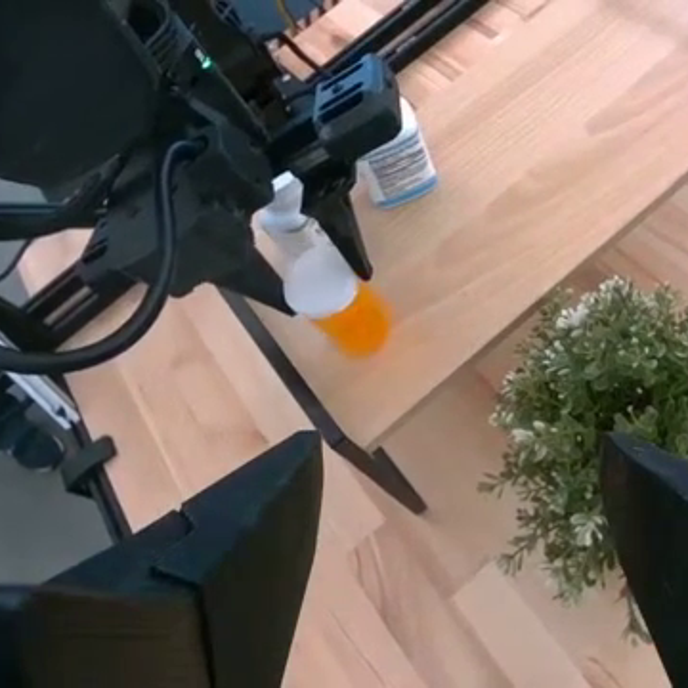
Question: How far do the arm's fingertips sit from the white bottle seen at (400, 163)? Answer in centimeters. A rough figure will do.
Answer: 35 cm

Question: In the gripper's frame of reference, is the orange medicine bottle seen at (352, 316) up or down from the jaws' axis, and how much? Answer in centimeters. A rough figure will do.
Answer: 6 cm down

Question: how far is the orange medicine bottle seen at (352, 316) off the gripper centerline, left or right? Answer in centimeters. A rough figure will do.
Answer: 4 cm to the left

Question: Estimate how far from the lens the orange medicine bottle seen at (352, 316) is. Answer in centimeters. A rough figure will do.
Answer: 37 cm

